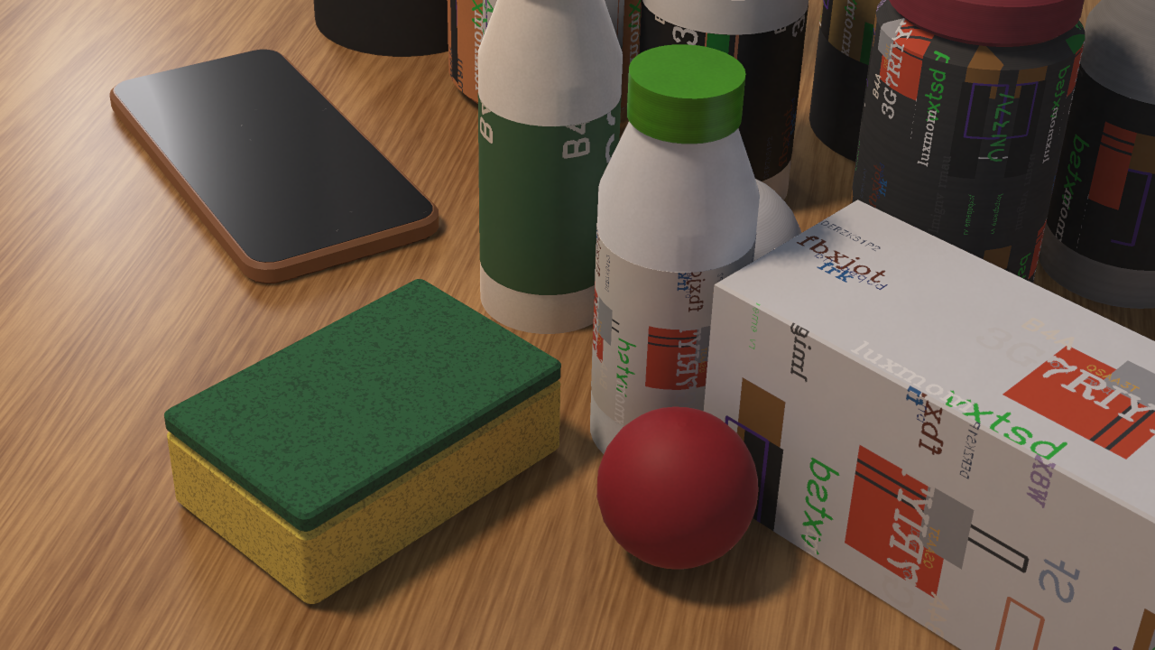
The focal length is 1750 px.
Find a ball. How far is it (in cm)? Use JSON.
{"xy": [677, 487], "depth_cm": 44.3}
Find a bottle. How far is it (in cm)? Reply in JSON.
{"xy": [668, 233], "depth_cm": 45.3}
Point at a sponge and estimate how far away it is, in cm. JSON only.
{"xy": [363, 436], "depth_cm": 46.1}
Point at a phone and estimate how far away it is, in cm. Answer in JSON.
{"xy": [272, 165], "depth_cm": 62.0}
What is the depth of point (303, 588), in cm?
45.0
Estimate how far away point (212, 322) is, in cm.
55.6
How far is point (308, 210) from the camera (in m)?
0.596
